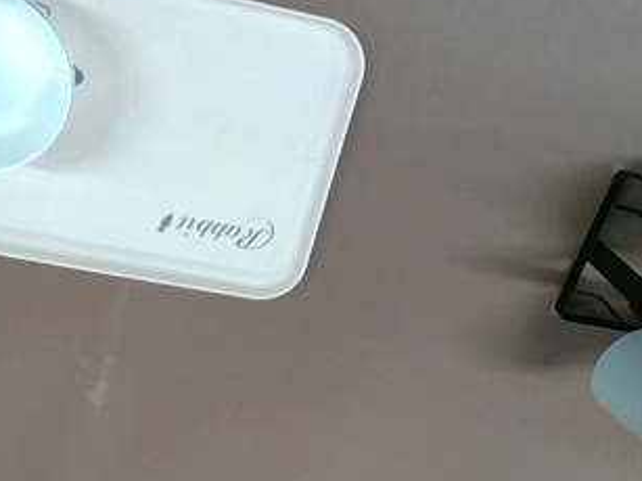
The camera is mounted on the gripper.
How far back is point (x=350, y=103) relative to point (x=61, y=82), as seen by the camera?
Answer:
Point (x=350, y=103) is 8.2 cm farther back.
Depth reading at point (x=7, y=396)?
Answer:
It's roughly 64.5 cm from the lens.
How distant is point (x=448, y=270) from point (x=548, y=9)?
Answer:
21.0 cm or so.
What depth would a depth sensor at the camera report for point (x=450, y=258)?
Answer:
Estimated at 65.7 cm.
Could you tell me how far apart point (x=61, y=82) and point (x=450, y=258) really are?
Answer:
approx 32.9 cm
